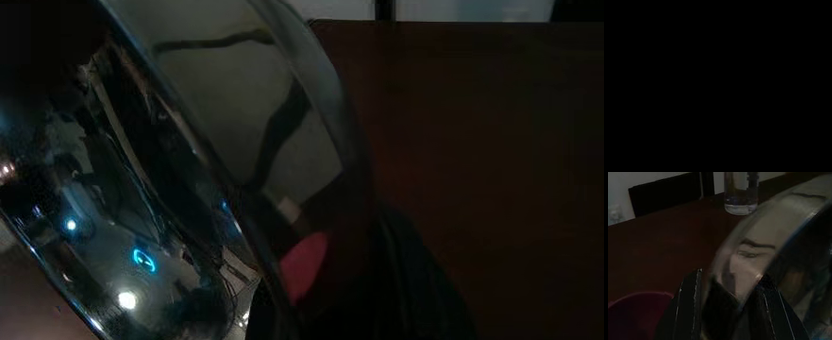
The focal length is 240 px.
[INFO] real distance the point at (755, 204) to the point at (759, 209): 17 inches
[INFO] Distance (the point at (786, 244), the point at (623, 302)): 9 inches
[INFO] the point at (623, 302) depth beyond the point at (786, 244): 7 inches
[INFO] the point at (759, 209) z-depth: 4 inches
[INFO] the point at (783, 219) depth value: 3 inches
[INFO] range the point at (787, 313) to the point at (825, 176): 2 inches
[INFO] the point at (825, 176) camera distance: 4 inches
